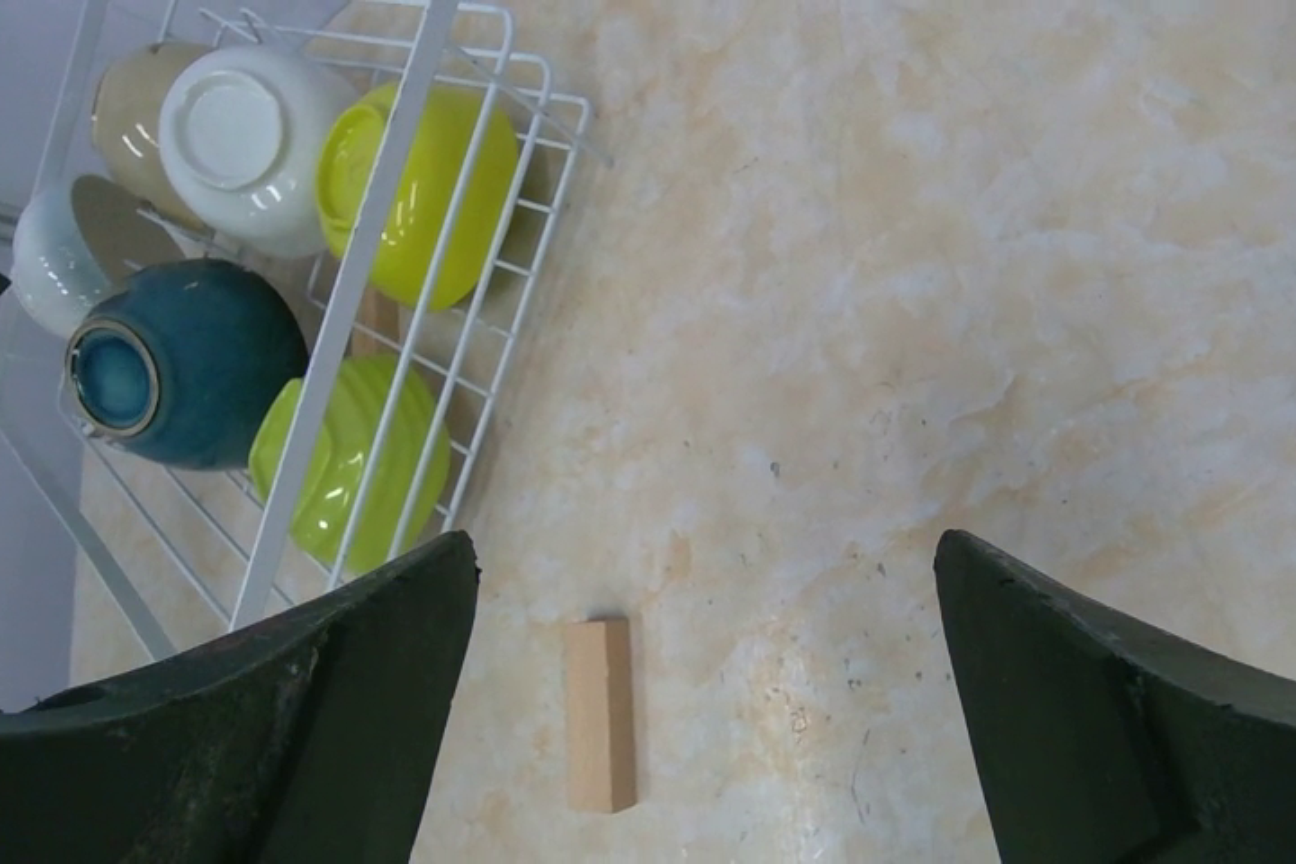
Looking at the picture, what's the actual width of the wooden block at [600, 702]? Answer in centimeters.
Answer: approximately 2.7 centimeters
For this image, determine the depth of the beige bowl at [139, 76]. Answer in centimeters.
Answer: approximately 43.8 centimeters
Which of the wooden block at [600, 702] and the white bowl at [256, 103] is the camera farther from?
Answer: the white bowl
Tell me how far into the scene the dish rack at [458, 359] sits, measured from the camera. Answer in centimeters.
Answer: approximately 34.5 centimeters
